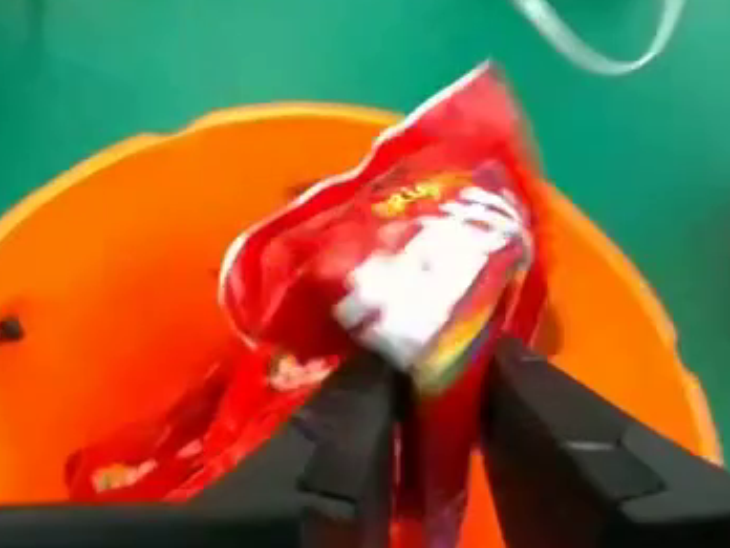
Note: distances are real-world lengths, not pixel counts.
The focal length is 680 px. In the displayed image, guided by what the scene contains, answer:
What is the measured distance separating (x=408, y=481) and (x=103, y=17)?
1.017 feet

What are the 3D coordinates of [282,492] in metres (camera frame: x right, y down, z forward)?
(-0.007, 0.019, 0.061)

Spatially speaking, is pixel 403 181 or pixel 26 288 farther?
pixel 26 288

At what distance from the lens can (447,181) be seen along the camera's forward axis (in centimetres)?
11.2

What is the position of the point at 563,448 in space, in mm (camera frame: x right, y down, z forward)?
(21, 19, 73)

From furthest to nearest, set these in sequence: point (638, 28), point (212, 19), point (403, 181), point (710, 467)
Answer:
point (638, 28), point (212, 19), point (403, 181), point (710, 467)

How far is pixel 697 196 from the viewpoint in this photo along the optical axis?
35.8cm

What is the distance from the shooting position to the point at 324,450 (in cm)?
6.9

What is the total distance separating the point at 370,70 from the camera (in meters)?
0.352

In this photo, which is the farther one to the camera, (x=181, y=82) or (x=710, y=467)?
(x=181, y=82)

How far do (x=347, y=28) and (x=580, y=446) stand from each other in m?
0.326

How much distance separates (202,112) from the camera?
0.324 meters

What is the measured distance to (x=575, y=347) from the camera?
19.4cm

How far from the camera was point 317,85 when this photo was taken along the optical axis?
1.123 ft

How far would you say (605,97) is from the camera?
0.373 meters

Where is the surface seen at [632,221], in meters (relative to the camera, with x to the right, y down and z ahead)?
(0.135, -0.027, 0.343)

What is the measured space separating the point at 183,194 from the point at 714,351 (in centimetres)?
26.2

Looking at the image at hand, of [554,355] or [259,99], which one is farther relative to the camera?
[259,99]

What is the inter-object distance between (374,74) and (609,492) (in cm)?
31.4

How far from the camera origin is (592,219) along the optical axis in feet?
1.114

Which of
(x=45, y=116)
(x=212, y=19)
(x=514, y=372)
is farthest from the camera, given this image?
(x=212, y=19)

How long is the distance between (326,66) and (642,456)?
1.015 feet

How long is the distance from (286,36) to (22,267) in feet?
0.750
